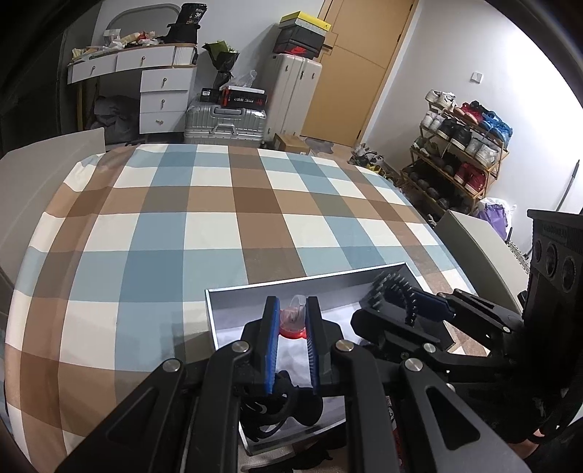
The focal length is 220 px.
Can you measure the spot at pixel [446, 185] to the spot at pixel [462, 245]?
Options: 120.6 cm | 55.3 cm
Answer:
120.6 cm
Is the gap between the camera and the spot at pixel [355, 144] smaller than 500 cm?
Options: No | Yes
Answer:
Yes
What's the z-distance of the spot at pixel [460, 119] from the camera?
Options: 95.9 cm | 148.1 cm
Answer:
95.9 cm
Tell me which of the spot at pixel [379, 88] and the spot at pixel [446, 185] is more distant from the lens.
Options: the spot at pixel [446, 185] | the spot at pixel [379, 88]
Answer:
the spot at pixel [379, 88]
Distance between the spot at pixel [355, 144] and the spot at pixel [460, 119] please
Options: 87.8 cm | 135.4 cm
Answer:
135.4 cm
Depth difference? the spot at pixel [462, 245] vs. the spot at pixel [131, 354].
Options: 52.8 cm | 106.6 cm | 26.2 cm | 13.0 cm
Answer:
26.2 cm
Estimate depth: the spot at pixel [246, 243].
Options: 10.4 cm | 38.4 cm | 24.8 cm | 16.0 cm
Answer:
24.8 cm
